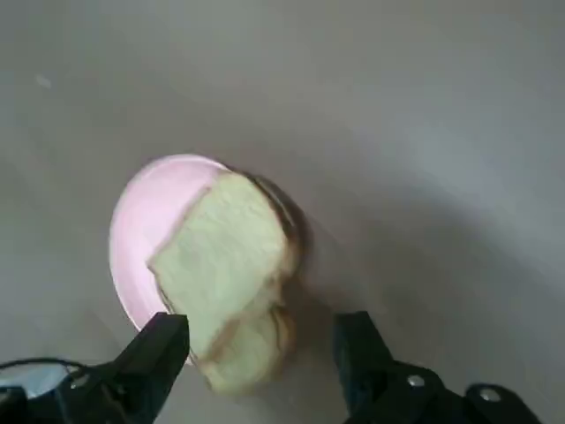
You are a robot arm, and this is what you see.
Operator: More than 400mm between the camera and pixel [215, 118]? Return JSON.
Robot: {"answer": false}
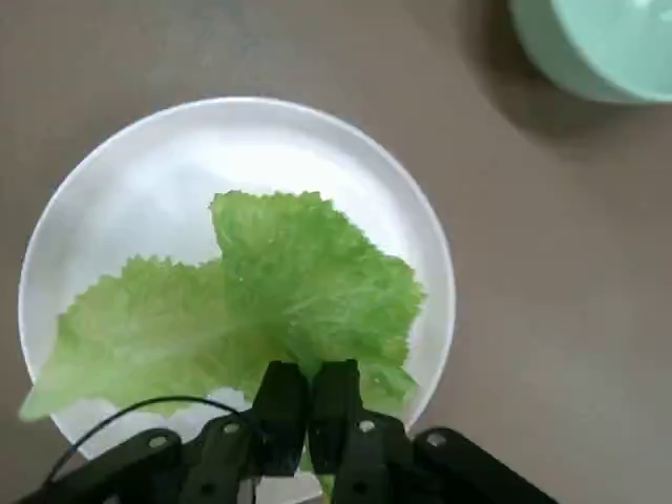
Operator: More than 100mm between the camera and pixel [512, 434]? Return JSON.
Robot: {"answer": true}
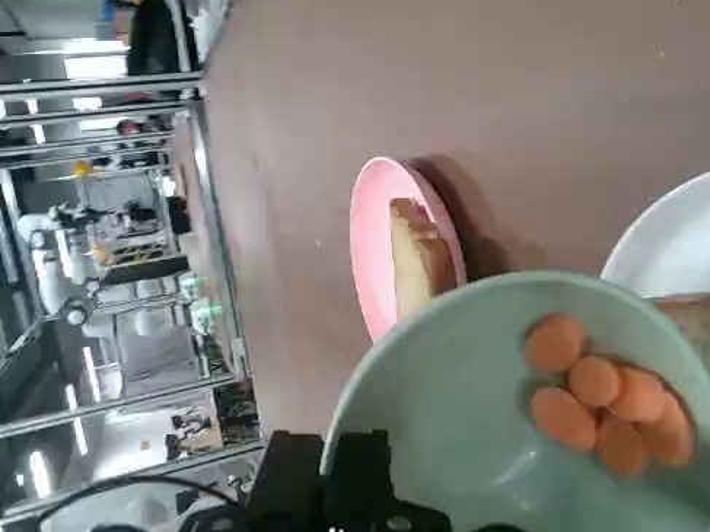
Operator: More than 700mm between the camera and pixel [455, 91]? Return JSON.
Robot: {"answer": false}
